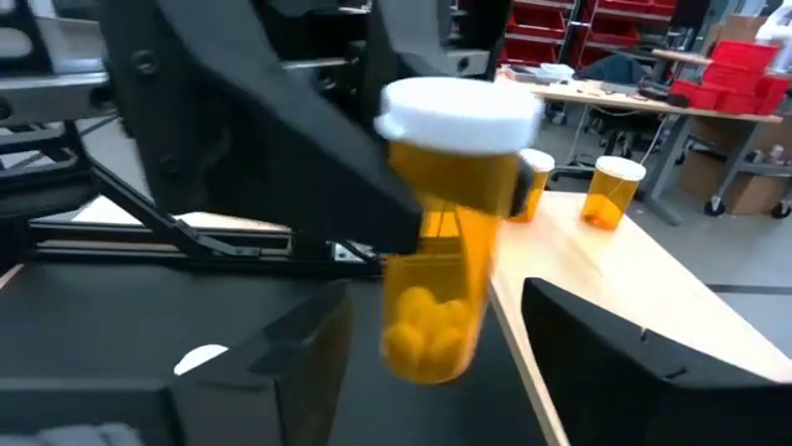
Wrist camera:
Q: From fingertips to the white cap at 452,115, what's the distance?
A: approximately 6 centimetres
